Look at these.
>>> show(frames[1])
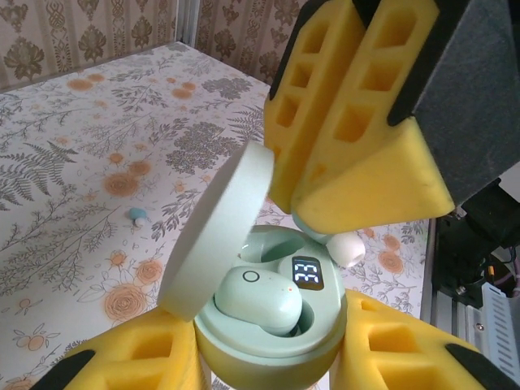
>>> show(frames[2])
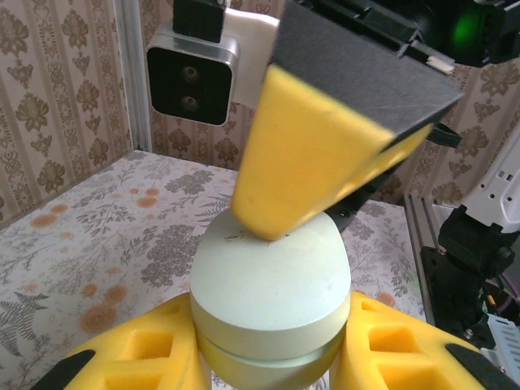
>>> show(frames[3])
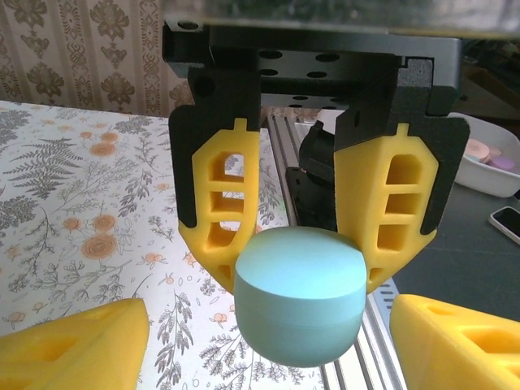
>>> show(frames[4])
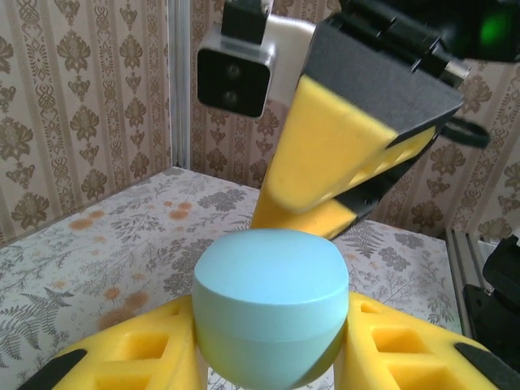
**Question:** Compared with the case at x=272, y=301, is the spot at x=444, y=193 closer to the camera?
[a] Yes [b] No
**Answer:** b

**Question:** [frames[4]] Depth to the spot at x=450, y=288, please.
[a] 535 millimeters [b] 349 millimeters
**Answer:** a

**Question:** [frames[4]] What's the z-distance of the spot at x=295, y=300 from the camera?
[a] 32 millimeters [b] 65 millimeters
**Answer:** b

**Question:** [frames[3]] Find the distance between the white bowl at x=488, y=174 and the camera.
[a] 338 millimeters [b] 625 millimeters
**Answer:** b

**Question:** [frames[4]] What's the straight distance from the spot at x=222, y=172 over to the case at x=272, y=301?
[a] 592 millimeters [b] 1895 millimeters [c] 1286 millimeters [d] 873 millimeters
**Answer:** d

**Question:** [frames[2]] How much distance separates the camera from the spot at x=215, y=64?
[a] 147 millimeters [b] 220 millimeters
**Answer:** a

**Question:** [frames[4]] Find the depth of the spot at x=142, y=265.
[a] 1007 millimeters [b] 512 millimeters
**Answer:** b

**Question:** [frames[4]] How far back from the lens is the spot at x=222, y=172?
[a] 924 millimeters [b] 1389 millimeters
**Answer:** a

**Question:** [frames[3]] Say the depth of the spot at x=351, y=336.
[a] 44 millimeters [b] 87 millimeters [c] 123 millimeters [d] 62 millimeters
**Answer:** b

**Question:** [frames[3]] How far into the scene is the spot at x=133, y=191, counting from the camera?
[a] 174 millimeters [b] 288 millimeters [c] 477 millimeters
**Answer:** c

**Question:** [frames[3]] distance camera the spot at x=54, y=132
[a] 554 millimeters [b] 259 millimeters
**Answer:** a

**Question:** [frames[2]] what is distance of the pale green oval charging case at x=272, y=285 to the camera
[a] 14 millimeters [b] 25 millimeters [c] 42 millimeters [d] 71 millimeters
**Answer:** d

